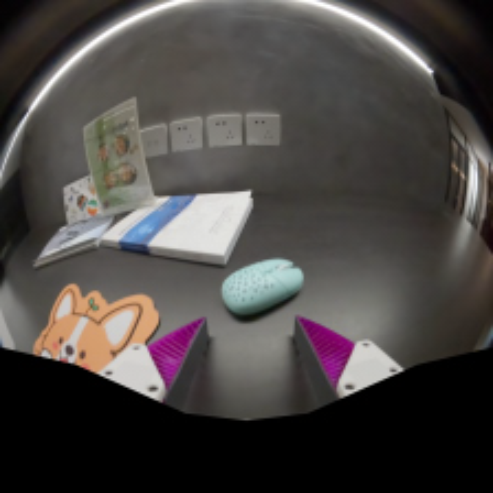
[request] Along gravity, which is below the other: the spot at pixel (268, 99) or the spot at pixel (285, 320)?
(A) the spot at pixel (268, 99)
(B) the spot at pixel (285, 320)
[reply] B
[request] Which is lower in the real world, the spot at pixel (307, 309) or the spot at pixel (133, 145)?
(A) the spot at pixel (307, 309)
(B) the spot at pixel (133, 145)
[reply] A
